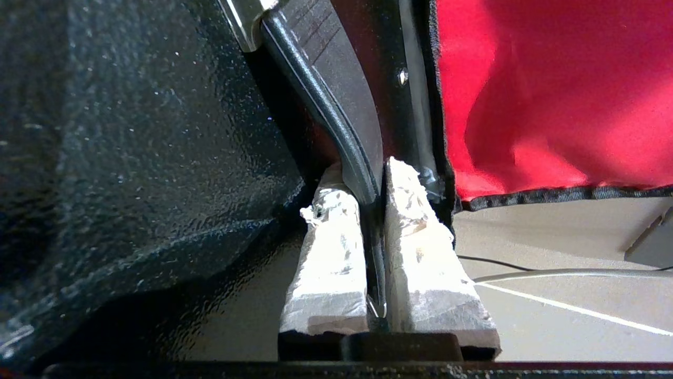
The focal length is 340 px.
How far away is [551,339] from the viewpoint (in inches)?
21.20

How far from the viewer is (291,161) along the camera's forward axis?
125 millimetres

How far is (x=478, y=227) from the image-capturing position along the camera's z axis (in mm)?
503
